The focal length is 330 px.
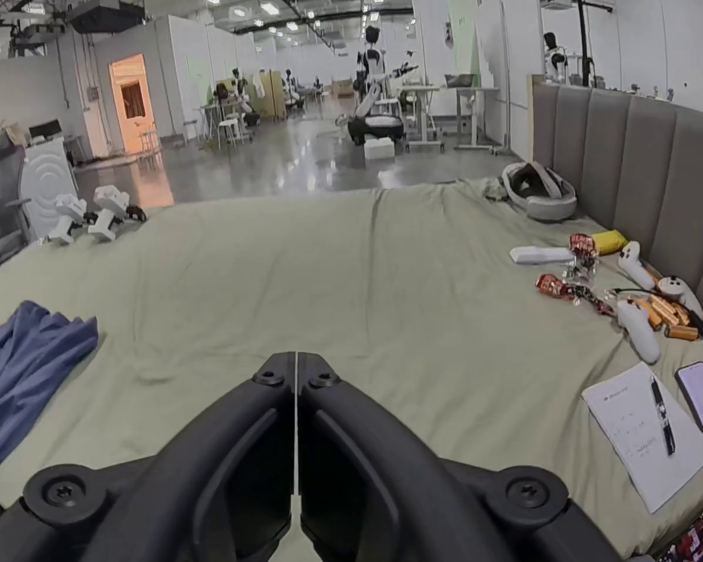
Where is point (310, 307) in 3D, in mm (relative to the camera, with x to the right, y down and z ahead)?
(-76, 50, 625)

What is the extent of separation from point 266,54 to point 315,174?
5.21 m

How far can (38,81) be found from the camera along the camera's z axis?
3.98m

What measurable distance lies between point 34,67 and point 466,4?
8.36m

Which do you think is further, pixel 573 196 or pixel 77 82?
pixel 77 82

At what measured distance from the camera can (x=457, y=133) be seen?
14.470 ft

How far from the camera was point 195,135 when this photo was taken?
6187 mm

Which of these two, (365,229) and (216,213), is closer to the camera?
(365,229)

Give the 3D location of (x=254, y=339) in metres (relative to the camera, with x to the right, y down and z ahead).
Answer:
(-0.161, 0.103, 0.550)

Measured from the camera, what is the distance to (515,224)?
0.84 m

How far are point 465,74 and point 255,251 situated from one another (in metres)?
3.65

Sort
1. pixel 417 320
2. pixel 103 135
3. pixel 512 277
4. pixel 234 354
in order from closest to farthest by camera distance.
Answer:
1. pixel 234 354
2. pixel 417 320
3. pixel 512 277
4. pixel 103 135

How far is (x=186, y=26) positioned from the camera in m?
5.24

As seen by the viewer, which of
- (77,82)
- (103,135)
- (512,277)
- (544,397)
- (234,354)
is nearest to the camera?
(544,397)

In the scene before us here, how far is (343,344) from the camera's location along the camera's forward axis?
0.54 meters

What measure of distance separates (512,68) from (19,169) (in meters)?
4.20

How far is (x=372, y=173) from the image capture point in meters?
3.13

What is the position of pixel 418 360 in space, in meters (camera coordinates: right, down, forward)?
(0.103, 0.122, 0.503)

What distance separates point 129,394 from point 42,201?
2639 mm

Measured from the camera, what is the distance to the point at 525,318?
55.3 cm

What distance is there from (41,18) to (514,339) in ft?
28.93

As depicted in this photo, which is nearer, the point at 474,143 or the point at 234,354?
the point at 234,354

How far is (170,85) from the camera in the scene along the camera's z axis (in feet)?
18.06
